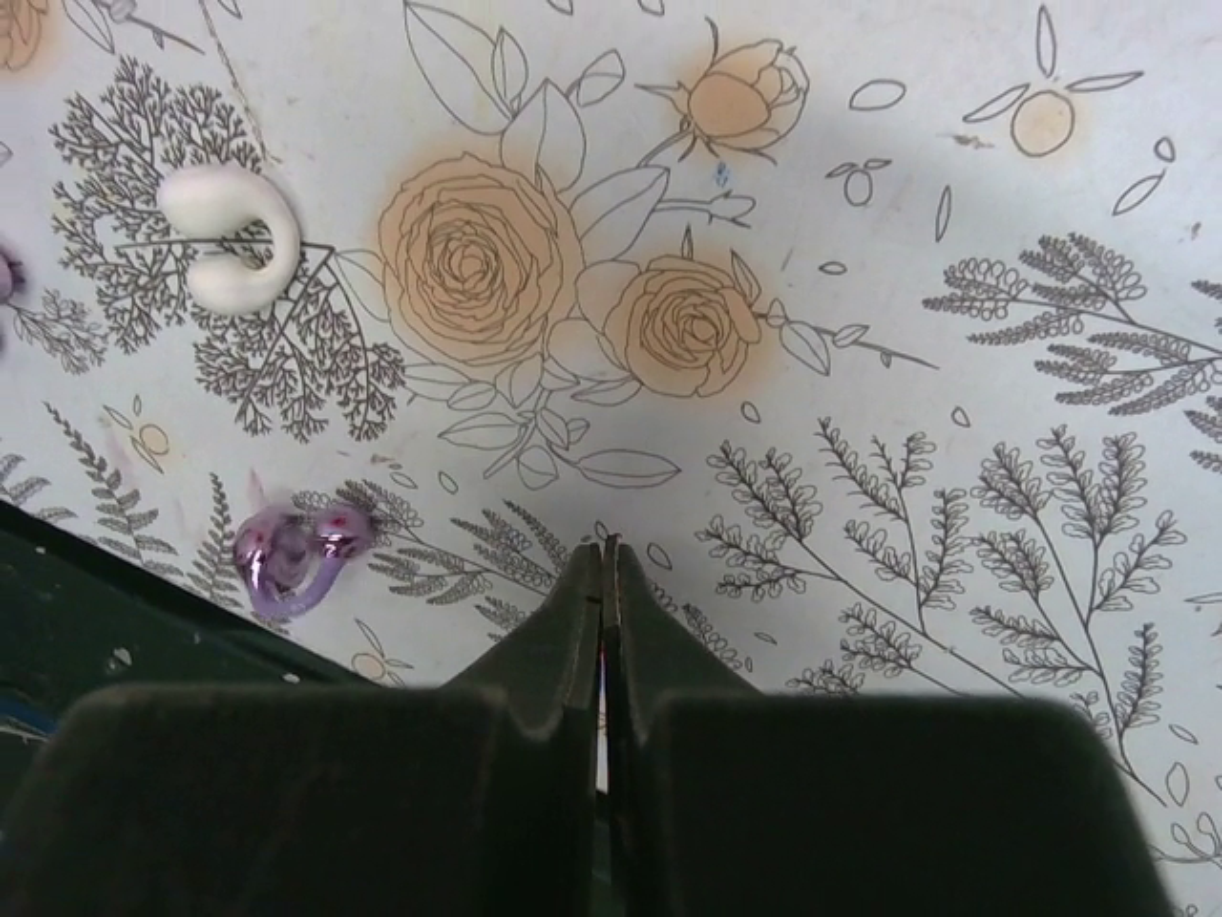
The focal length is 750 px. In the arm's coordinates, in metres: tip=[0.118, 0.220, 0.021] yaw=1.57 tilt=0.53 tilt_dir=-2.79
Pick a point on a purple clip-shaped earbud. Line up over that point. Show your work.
Purple clip-shaped earbud: at (273, 545)
Spot straight below the gripper: (615, 540)
Offset right in the picture ≈ -0.079 m
Offset up in the picture ≈ -0.007 m
Picture right, in the arm's axes = (cos(yaw), sin(yaw)) = (cos(1.57), sin(1.57)) = (0.001, 1.000)
Picture up, in the arm's axes = (-sin(yaw), cos(yaw)) = (-1.000, 0.001)
Move = offset right * picture right + offset up * picture up = -0.079 * (0.001, 1.000) + (-0.007) * (-1.000, 0.001) = (0.007, -0.079) m
Goal = tip + move = (0.118, 0.220) + (0.007, -0.079) = (0.125, 0.141) m
Distance to move = sqrt(0.007^2 + (-0.079)^2) = 0.079 m
Already lined up (within 0.02 m)? 0.079 >= 0.02, so no
